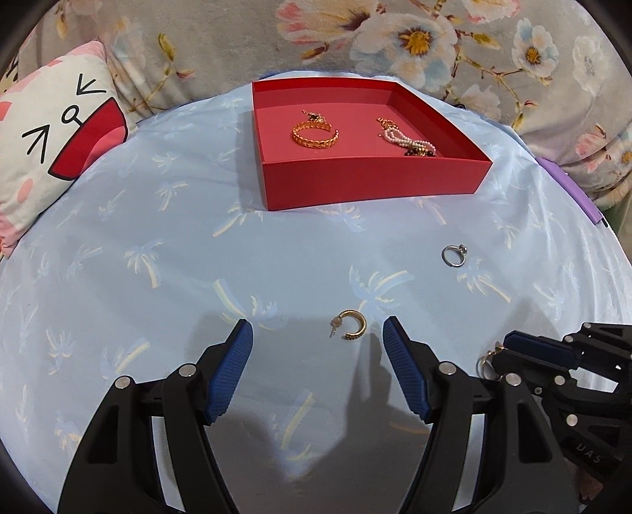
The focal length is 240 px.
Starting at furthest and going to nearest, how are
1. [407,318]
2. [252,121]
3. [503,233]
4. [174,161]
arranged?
1. [252,121]
2. [174,161]
3. [503,233]
4. [407,318]

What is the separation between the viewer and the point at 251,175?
0.230 m

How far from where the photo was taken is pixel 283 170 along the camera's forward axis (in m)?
0.165

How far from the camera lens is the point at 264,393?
0.105m

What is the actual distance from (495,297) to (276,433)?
172 mm

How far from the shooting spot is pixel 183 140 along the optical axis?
0.919 feet

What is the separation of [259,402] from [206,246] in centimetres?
11.6

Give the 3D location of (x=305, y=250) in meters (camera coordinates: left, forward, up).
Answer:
(0.007, 0.169, 0.004)

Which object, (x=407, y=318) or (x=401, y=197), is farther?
(x=401, y=197)

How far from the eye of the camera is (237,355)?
0.307 feet

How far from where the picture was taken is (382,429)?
9.4 cm

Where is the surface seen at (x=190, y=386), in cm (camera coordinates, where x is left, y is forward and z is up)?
(4.1, 6.4, -4.2)

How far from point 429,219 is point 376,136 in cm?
15.2

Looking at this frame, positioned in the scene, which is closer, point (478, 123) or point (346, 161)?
point (346, 161)

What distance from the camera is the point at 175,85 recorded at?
0.340 meters

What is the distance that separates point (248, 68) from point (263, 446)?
0.536m

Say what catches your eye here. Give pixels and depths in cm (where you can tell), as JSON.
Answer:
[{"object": "pearl bracelet", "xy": [405, 140]}, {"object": "red tray", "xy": [371, 175], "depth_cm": 18.7}, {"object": "gold hoop earring", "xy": [352, 325]}, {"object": "cat-face pillow", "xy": [59, 134]}, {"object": "silver ring", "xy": [454, 255]}, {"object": "gold bangle", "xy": [314, 134]}]

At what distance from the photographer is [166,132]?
297mm
